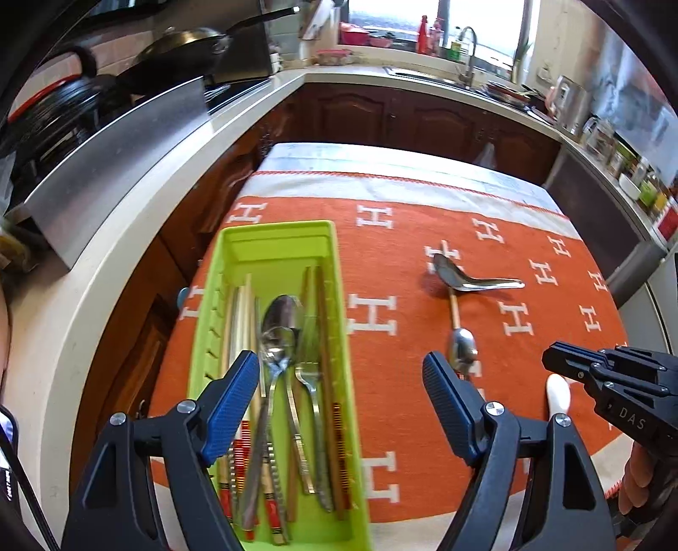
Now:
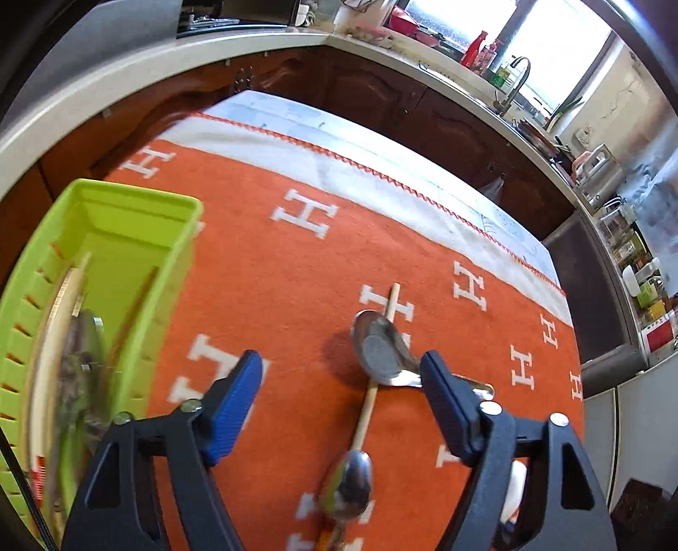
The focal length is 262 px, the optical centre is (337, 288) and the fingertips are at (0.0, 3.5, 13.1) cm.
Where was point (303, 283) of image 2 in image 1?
[393, 254]
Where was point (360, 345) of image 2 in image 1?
[438, 272]
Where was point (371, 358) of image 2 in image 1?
[446, 278]
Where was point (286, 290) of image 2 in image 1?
[386, 260]
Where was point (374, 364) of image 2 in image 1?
[449, 281]
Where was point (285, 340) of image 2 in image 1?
[398, 284]
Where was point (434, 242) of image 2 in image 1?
[456, 211]
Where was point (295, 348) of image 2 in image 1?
[404, 286]
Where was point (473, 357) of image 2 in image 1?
[505, 270]
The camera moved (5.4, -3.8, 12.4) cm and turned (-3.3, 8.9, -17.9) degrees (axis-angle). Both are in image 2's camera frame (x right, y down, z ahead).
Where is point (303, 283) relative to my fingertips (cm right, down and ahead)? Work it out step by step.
Same point in image 1: (393, 254)
Lens distortion: small
Without the rotation = (393, 254) rotated by (3.3, -8.9, 17.9) degrees = (362, 252)
Disparity in x = 362 - 303 = 59 px
Pixels from centre = 362 - 337 = 25 px
Depth = (focal length × move right - pixels from centre × move ahead) / disparity = (262 × 5.4 - 25 × 12.4) / 59 = (1414.8 - 310) / 59 = 1104.8 / 59 = 18.7 cm
Right of the camera = (x - centre x) × depth / focal length = (303 - 337) × 18.7 / 262 = -2.4 cm
Down from the camera = (y - centre y) × depth / focal length = (283 - 288) × 18.7 / 262 = -0.4 cm
Offset = (right, down, depth) - fingertips = (-2.4, -0.4, 18.7) - (0.0, 3.5, 13.1) = (-2.4, -3.9, 5.6) cm
If I closed now, would that point be between the fingertips? no
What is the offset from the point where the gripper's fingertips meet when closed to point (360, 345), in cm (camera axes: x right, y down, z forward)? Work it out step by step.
Same point in image 1: (438, 272)
Lens distortion: small
Without the rotation = (438, 272) rotated by (3.3, -8.9, 17.9) degrees = (397, 282)
Disparity in y = 282 - 345 = -63 px
Pixels from centre = 282 - 288 = -6 px
Depth = (focal length × move down - pixels from centre × move ahead) / disparity = (262 × (-3.8) - (-6) × 12.4) / (-63) = (-995.6 - (-74.4)) / (-63) = -921.2 / (-63) = 14.6 cm
Right of the camera = (x - centre x) × depth / focal length = (360 - 337) × 14.6 / 262 = 1.3 cm
Down from the camera = (y - centre y) × depth / focal length = (345 - 288) × 14.6 / 262 = 3.2 cm
Offset = (right, down, depth) - fingertips = (1.3, 3.2, 14.6) - (0.0, 3.5, 13.1) = (1.3, -0.3, 1.5) cm
If I closed now, would that point be between the fingertips? no
